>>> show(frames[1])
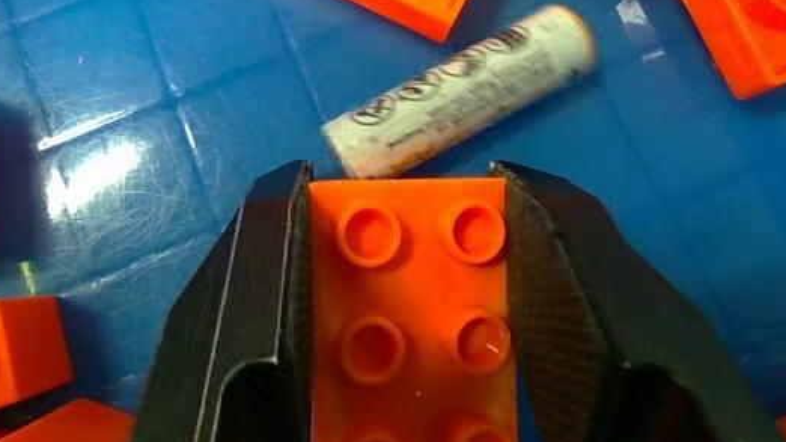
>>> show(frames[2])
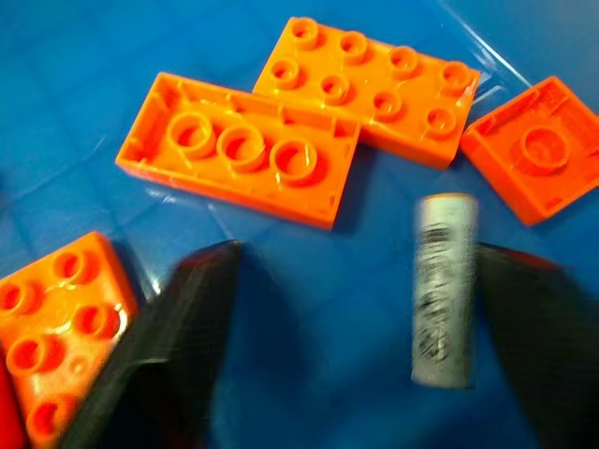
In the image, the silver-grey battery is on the right.
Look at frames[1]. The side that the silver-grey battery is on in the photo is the right.
